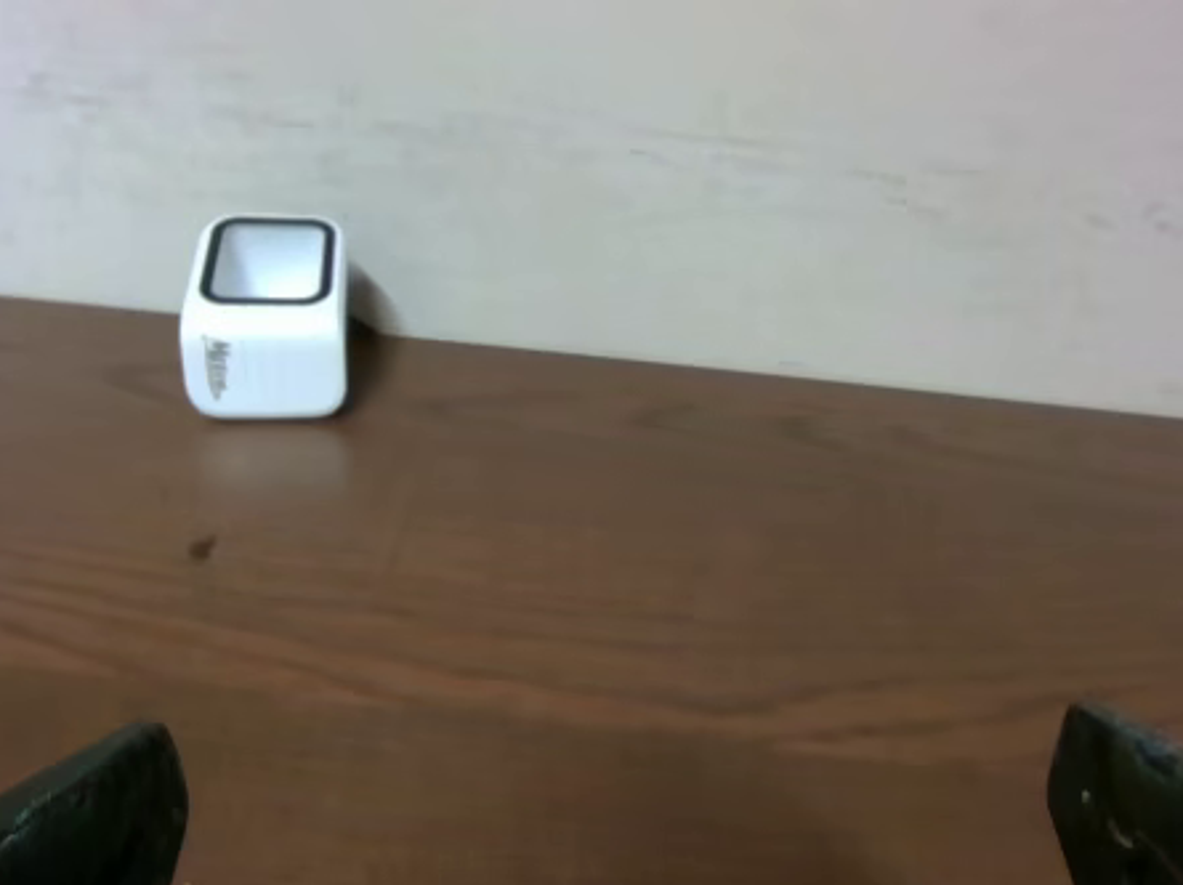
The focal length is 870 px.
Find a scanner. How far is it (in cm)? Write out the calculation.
Location: (264, 317)
Opposite edges: (182, 317), (349, 317)
Size in pixels = 349 − 182 = 167 px
Physical size ≈ 8.6 cm
Depth = focal length × physical size ÷ size in pixels = 870 × 8.6 ÷ 167 = 44.8 cm
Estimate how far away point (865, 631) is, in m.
0.386
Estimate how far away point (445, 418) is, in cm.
52.0
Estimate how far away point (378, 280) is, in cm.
58.9
